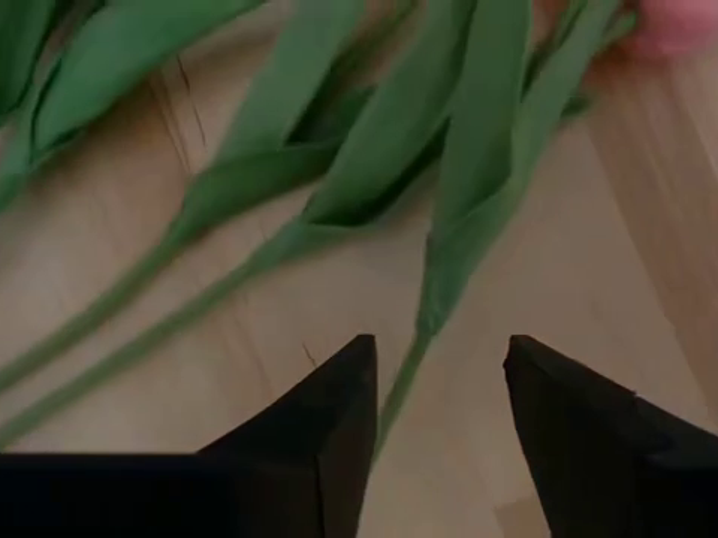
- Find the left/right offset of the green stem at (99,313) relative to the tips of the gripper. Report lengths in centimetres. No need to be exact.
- left: 10 cm
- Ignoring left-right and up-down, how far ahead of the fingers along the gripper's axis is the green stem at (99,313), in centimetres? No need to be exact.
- roughly 3 cm
